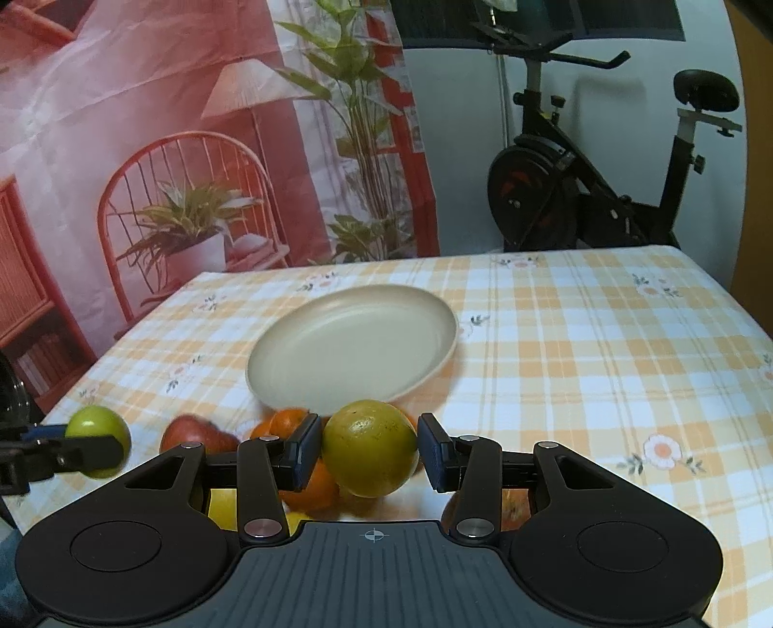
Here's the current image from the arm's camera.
1. Is the green fruit seen at (92, 419) closer to the image's right edge than to its left edge?
no
2. Splitting the image down the middle and listing items per half, on which half's list, left or right, does the green fruit seen at (92, 419) appear?
left
3. A laser rangefinder at the camera fires one pulse that strikes both the orange fruit seen at (320, 493) and the yellow fruit seen at (368, 439). Does the reflection off the orange fruit seen at (320, 493) come back later?
yes
